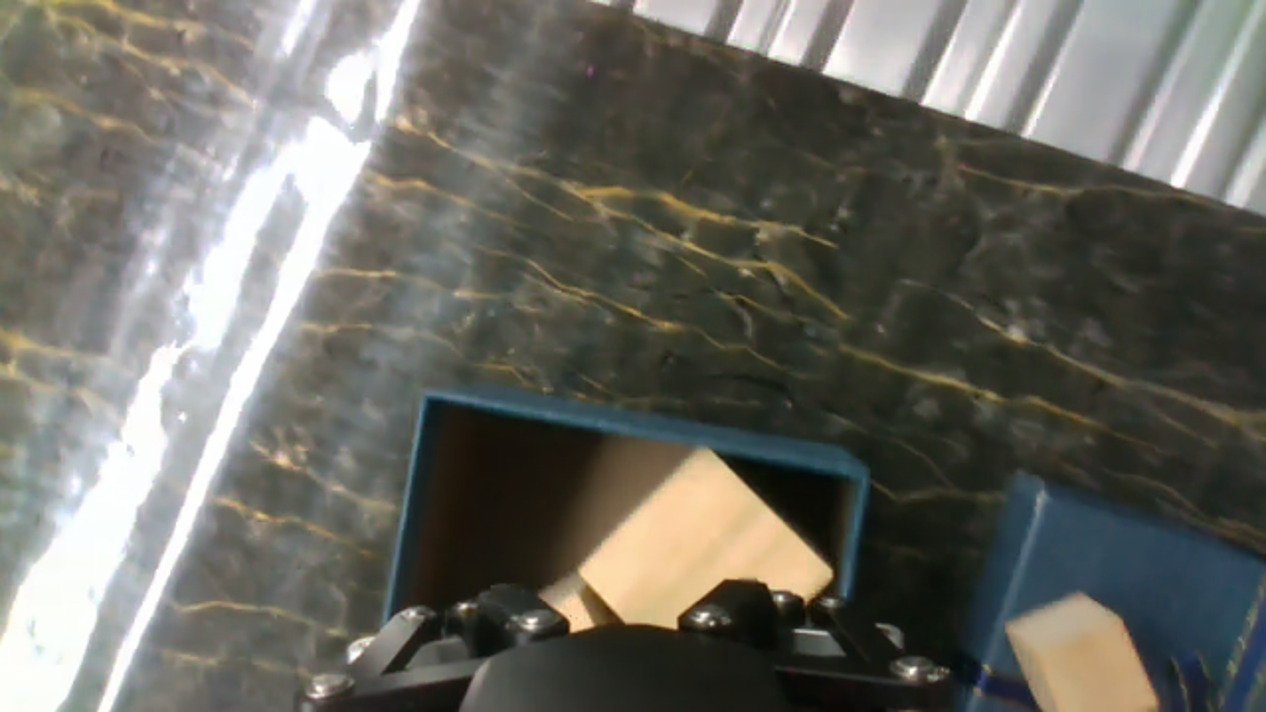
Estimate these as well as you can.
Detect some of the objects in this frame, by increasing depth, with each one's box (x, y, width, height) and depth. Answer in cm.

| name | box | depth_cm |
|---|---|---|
| wooden block | [1007, 593, 150, 119] | 27.3 |
| wooden block | [580, 449, 253, 178] | 28.5 |
| blue box | [959, 475, 307, 237] | 30.2 |
| blue open box | [386, 388, 482, 227] | 34.6 |

